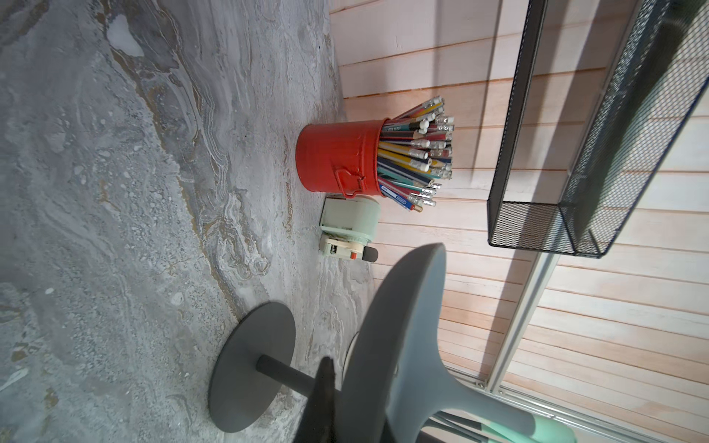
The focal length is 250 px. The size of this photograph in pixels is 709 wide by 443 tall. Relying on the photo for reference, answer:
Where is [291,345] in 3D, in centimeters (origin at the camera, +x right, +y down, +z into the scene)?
(-8.2, 16.1, 35.8)

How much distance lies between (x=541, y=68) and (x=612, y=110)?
103 millimetres

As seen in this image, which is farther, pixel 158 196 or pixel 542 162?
pixel 542 162

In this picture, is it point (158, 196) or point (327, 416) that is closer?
point (327, 416)

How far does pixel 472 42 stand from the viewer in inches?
13.53

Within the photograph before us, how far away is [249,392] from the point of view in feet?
0.960

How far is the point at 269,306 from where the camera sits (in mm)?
307

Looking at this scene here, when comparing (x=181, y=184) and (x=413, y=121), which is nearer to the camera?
(x=181, y=184)

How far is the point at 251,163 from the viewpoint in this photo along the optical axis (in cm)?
26.3

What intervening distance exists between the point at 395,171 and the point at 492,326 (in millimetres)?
644

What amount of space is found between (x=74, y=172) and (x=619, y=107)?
1.557 feet

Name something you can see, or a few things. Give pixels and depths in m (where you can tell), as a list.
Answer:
- skimmer [403,326]
- mint sharpener [347,226]: 0.375 m

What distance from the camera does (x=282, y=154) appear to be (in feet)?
0.994

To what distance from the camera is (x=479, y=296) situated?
64.8 cm

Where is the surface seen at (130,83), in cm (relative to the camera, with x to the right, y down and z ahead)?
(-14.4, -8.9, 16.4)

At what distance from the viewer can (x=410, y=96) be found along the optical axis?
0.409 metres

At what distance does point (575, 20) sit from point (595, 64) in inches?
2.35

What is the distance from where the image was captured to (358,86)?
1.401 ft
